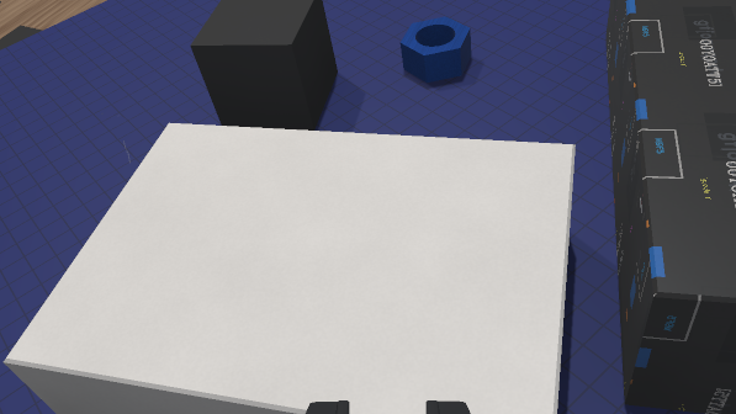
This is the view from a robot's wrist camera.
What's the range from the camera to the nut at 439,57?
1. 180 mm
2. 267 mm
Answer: 2
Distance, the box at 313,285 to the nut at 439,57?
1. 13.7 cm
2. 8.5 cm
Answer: 1
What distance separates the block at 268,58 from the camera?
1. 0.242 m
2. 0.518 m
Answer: 1
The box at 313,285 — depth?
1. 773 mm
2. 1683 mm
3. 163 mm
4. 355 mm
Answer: 3
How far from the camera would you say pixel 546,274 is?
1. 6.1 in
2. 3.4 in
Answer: 1
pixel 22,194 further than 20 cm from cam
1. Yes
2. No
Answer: 1
